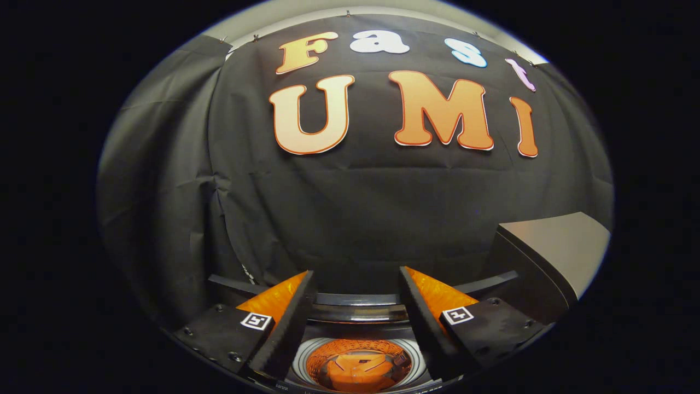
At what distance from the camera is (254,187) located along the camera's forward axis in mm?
617

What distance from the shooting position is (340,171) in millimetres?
562

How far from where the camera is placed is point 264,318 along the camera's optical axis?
0.062 meters

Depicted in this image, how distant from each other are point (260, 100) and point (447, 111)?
0.709 m

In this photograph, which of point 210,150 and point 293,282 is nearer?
point 293,282

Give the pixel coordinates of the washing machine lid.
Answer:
[558, 246]

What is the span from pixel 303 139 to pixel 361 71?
0.357 meters

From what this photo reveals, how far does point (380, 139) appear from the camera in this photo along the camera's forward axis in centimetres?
51.8

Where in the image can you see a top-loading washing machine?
(359, 307)

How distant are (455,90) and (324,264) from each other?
924 millimetres

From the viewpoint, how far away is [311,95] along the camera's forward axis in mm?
502

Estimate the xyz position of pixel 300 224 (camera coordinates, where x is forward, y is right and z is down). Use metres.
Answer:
(0.634, -0.205, 0.106)

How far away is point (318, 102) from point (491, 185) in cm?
70.6

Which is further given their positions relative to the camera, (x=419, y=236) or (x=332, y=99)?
(x=419, y=236)

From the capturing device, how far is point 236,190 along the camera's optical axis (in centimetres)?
56.9

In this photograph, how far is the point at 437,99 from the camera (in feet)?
1.480

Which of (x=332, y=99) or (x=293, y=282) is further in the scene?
(x=332, y=99)

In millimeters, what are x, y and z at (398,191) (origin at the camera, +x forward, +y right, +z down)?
(553, 139, -32)

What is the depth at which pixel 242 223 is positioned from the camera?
59.2 centimetres

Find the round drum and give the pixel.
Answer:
[323, 365]
